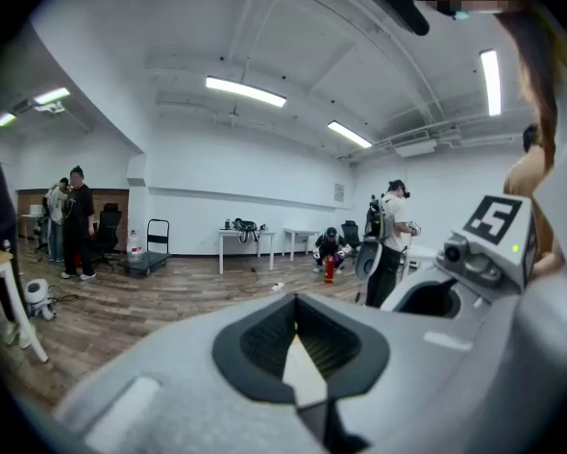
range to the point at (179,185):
2350 mm
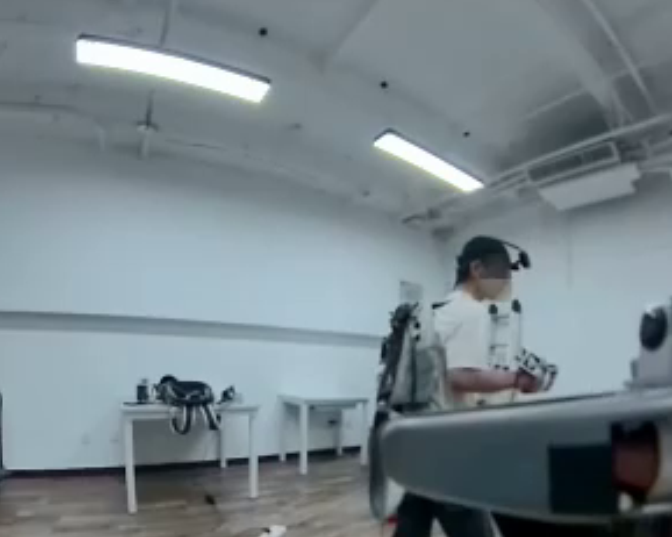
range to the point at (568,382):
3027 mm
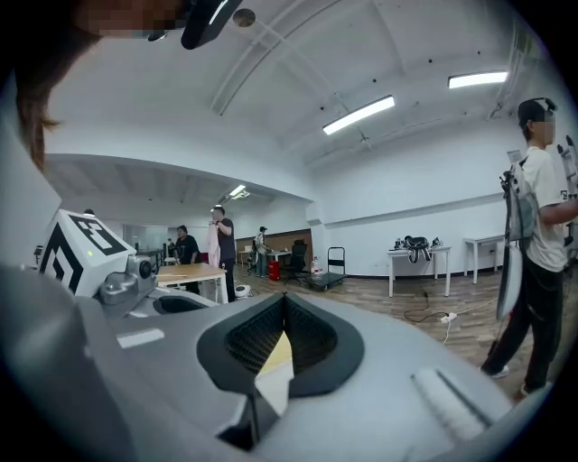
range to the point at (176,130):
1279 mm
